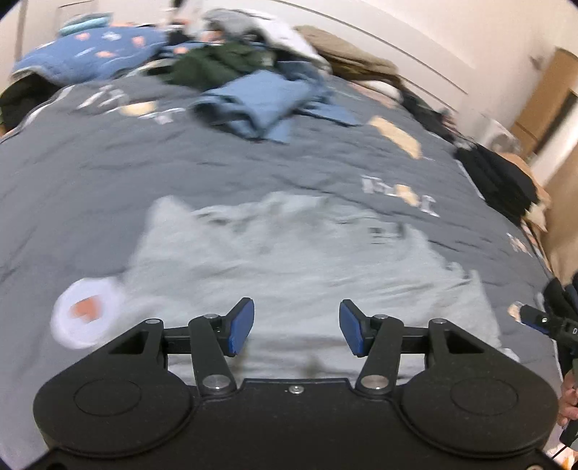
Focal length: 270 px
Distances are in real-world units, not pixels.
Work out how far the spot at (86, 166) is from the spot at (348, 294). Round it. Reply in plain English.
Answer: The segment joining the spot at (86, 166) and the spot at (348, 294) has a length of 38 cm.
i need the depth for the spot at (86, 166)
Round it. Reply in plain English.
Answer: From the viewpoint of this photo, the spot at (86, 166) is 28 cm away.
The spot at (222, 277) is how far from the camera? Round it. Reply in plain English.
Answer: The spot at (222, 277) has a depth from the camera of 23 cm.
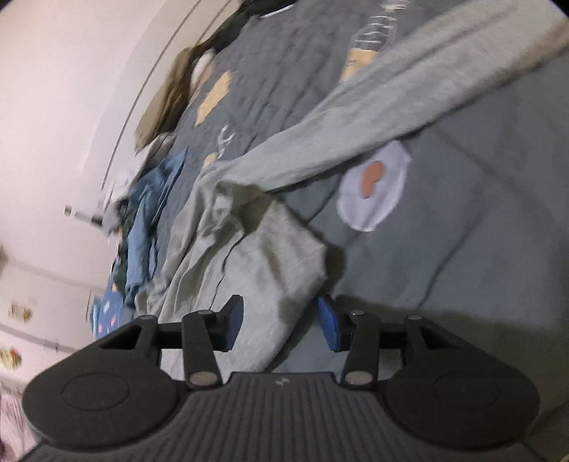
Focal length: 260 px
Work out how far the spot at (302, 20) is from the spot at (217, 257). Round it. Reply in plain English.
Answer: The segment joining the spot at (302, 20) and the spot at (217, 257) has a length of 46 cm.
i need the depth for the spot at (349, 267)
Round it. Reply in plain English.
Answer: From the viewpoint of this photo, the spot at (349, 267) is 16 cm away.
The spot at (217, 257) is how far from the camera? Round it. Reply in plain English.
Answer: The spot at (217, 257) has a depth from the camera of 25 cm.
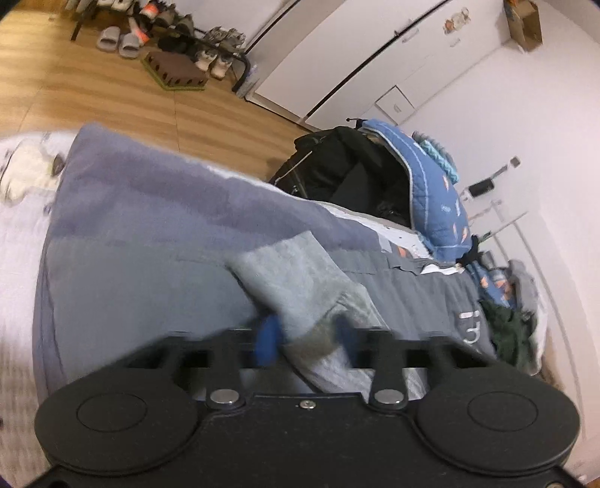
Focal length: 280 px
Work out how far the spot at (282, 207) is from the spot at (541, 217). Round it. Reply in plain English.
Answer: The segment joining the spot at (282, 207) and the spot at (541, 217) has a length of 185 cm.
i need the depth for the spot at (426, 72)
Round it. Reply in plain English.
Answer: From the viewpoint of this photo, the spot at (426, 72) is 155 cm away.
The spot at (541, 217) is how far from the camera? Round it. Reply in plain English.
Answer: The spot at (541, 217) has a depth from the camera of 131 cm.
